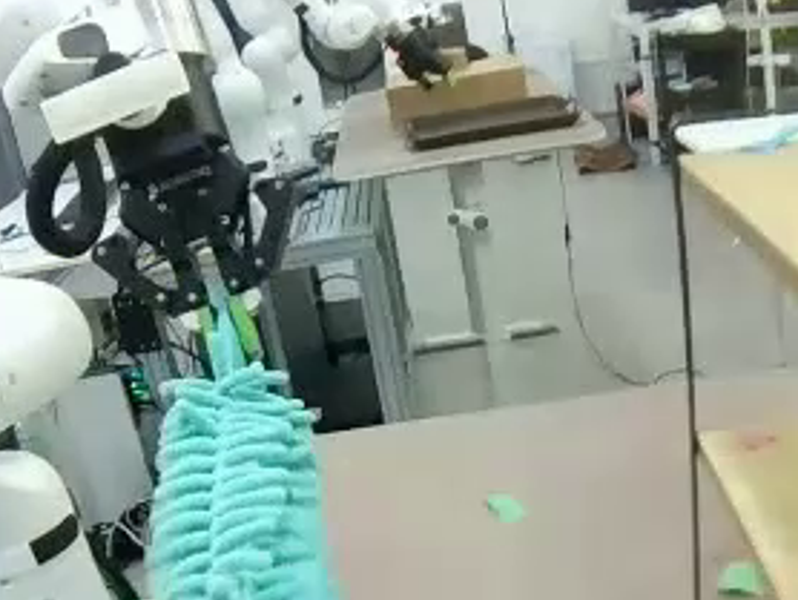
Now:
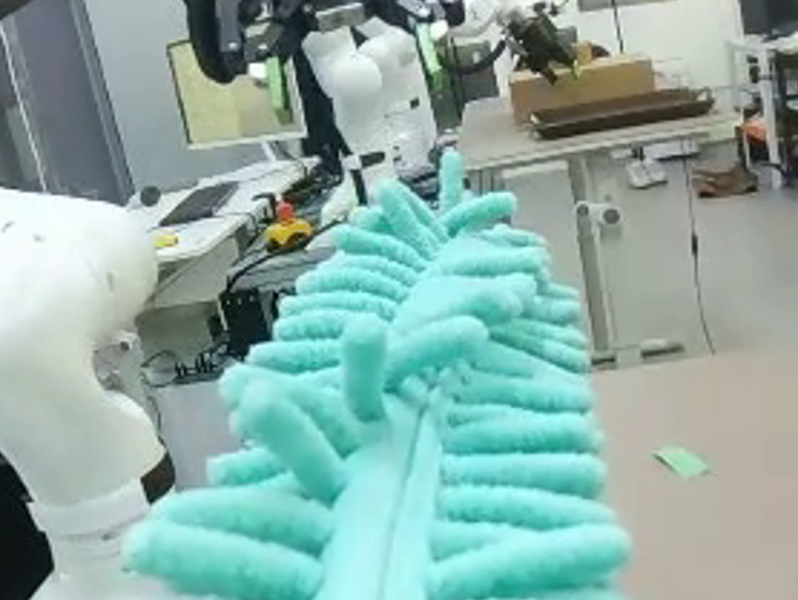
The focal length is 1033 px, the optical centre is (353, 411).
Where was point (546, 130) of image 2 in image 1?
[420, 141]
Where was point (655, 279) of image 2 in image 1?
[532, 259]
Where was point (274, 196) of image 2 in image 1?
hidden
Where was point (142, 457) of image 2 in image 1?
[50, 517]
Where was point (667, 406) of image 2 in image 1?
[501, 453]
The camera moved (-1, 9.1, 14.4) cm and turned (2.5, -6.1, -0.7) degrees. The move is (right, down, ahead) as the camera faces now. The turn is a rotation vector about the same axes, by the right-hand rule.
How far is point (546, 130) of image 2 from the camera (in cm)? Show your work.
Same point in image 1: (420, 141)
Lens distortion: too large to triangulate
Depth ≈ 213.7 cm
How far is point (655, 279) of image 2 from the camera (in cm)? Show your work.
Same point in image 1: (532, 259)
Lens distortion: too large to triangulate
Depth ≈ 398.0 cm
